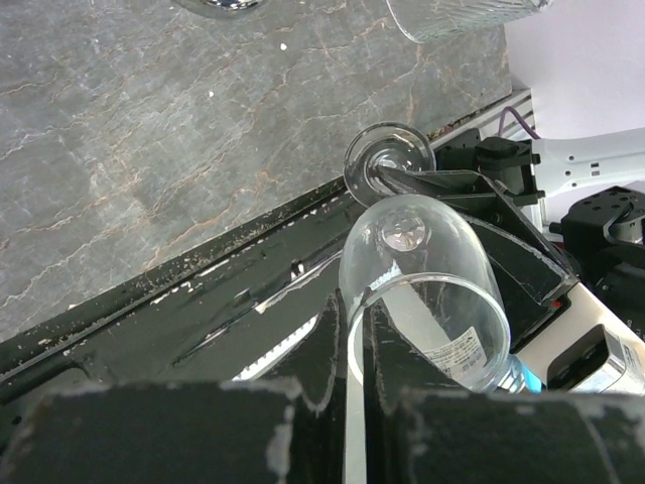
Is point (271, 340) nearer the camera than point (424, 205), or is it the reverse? point (424, 205)
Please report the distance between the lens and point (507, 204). 25.7cm
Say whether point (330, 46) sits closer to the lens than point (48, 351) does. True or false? false
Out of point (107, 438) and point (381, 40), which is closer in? point (107, 438)
